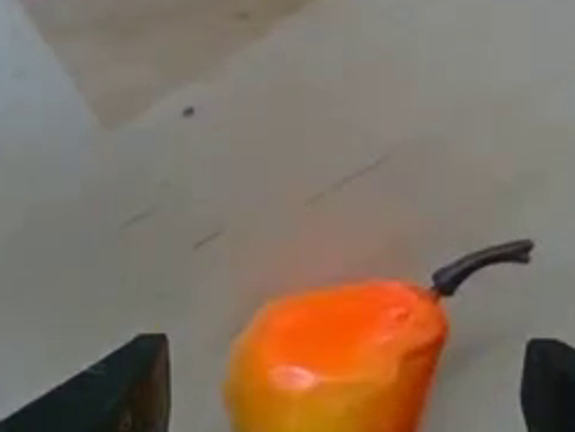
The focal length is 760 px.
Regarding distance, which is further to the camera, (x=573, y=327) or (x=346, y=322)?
(x=573, y=327)

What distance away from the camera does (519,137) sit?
0.117 meters

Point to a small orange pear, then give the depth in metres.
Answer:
(336, 388), 0.100 metres

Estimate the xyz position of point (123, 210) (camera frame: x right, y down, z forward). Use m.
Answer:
(-0.025, -0.001, 0.115)

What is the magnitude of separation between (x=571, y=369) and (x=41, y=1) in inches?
3.35

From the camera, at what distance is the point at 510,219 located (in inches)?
4.74

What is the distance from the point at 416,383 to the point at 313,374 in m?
0.014

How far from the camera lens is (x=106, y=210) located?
0.377 feet

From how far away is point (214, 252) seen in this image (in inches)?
4.65

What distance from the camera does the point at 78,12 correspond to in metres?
0.106

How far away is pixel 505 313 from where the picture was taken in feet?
0.411

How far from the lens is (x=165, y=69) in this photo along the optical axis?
0.360 ft

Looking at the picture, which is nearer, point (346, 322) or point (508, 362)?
point (346, 322)

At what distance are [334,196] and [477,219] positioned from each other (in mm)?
23

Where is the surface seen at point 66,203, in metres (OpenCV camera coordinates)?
(-0.033, -0.002, 0.114)

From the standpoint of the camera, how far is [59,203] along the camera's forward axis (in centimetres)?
11.4

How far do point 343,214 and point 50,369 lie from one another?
0.176ft
